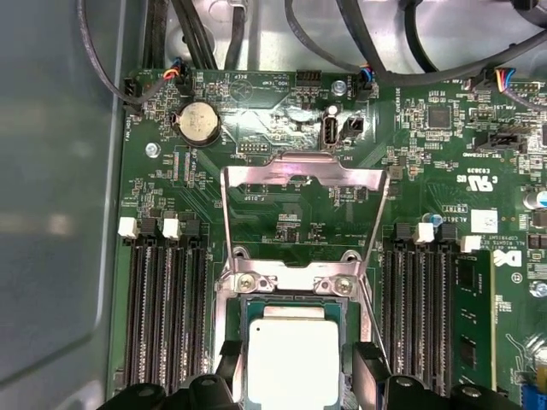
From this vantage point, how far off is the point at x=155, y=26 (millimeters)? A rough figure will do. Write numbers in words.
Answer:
one hundred ninety-four millimetres
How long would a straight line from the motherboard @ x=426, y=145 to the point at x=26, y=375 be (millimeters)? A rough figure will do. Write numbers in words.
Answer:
one hundred ninety-five millimetres
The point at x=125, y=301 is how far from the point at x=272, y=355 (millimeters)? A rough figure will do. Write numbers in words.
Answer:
seventy-six millimetres
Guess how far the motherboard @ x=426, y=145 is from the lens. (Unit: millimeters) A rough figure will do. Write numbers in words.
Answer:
one hundred seventy-two millimetres
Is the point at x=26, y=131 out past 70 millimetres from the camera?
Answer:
yes
